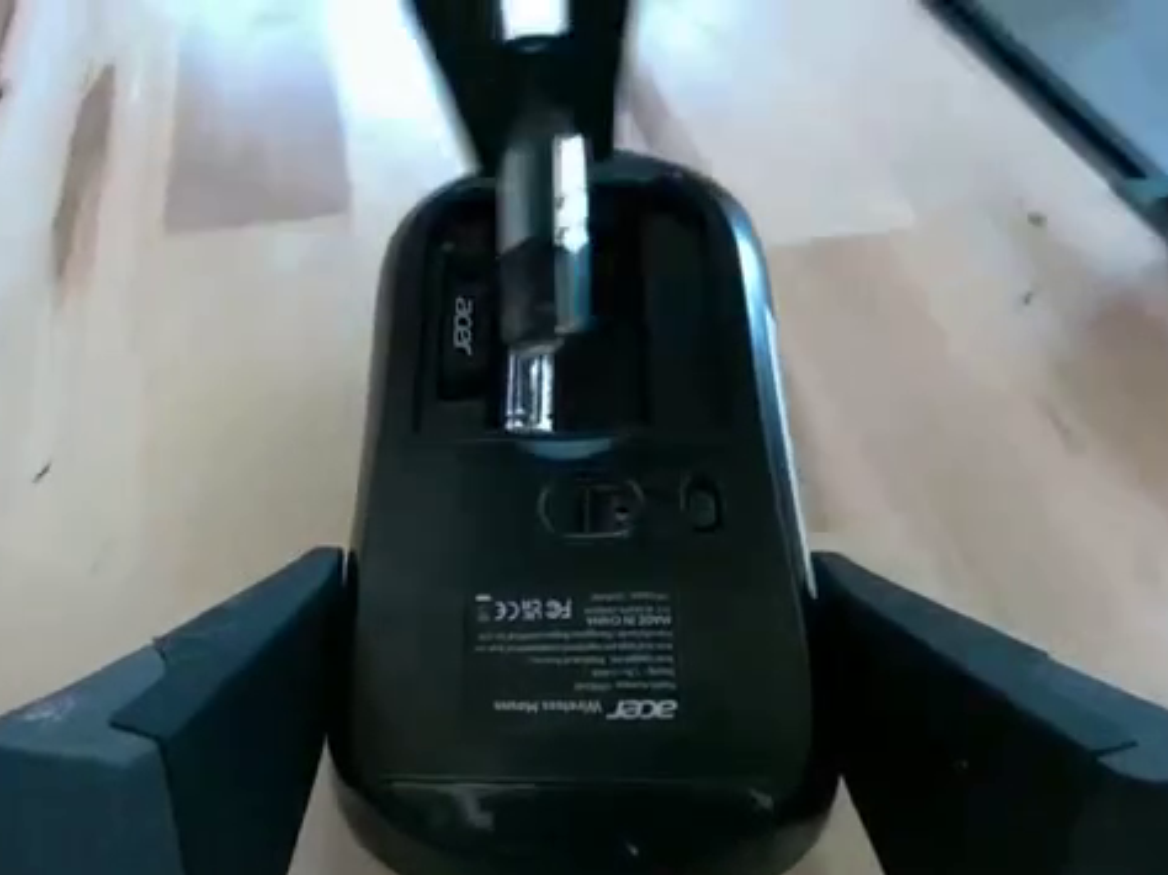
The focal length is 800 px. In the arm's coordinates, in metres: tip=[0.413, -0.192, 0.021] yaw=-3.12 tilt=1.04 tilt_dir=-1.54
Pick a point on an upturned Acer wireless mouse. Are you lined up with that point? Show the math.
Upturned Acer wireless mouse: at (565, 592)
Going straight down, the gripper lands at: (575, 590)
Gap right in the picture ≈ -0.002 m
Gap up in the picture ≈ -0.010 m
Picture right, in the arm's axes = (cos(yaw), sin(yaw)) = (cos(-3.12), sin(-3.12)) = (-1.000, -0.022)
Picture up, in the arm's axes = (-sin(yaw), cos(yaw)) = (0.022, -1.000)
Move = gap right × picture right + gap up × picture up = -0.002 × (-1.000, -0.022) + (-0.010) × (0.022, -1.000) = (0.002, 0.010) m
Target = tip + move = (0.413, -0.192) + (0.002, 0.010) = (0.415, -0.182) m
Length of the move = √(0.002² + 0.010²) = 0.010 m
Lined up (within 0.02 m)? 0.010 < 0.02, so yes
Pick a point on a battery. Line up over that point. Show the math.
Battery: at (540, 267)
Going straight down, the gripper lands at: (575, 590)
Gap right in the picture ≈ -0.003 m
Gap up in the picture ≈ 0.030 m
Picture right, in the arm's axes = (cos(yaw), sin(yaw)) = (cos(-3.12), sin(-3.12)) = (-1.000, -0.022)
Picture up, in the arm's axes = (-sin(yaw), cos(yaw)) = (0.022, -1.000)
Move = gap right × picture right + gap up × picture up = -0.003 × (-1.000, -0.022) + 0.030 × (0.022, -1.000) = (0.004, -0.030) m
Target = tip + move = (0.413, -0.192) + (0.004, -0.030) = (0.417, -0.222) m
Length of the move = √(0.004² + (-0.030)²) = 0.030 m
Lined up before the move (within 0.02 m)? 0.030 ≥ 0.02, so no
